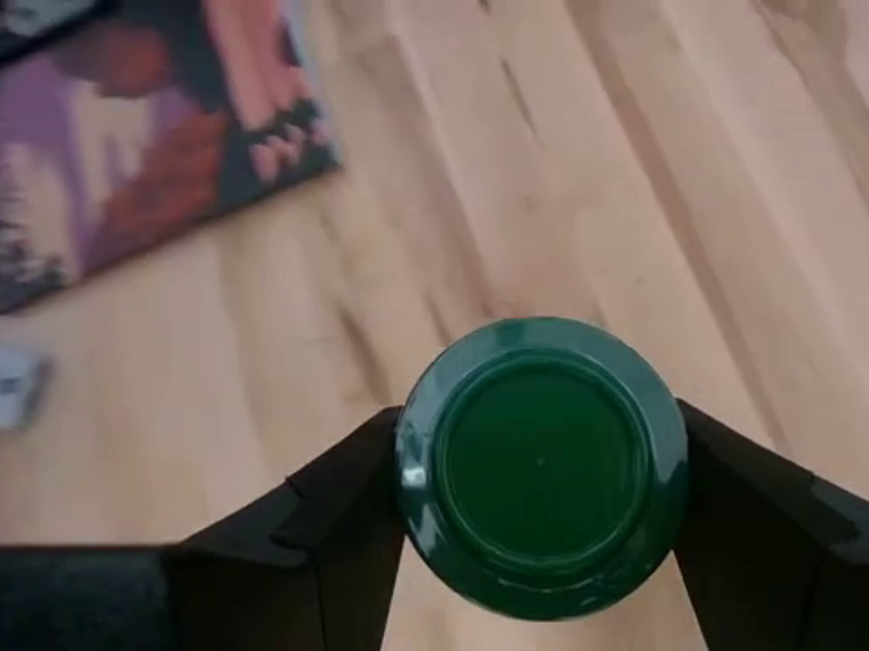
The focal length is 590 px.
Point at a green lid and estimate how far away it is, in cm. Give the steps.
Location: (544, 440)
Endpoints: (399, 469), (685, 469)
Span in pixels = 685 - 399 = 286 px
True span: about 4.2 cm
Distance from the camera = focal length * true span / span in pixels = 590 * 4.2 / 286 = 8.7 cm
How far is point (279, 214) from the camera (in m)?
0.311
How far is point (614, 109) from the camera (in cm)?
29.1
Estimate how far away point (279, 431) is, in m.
0.285
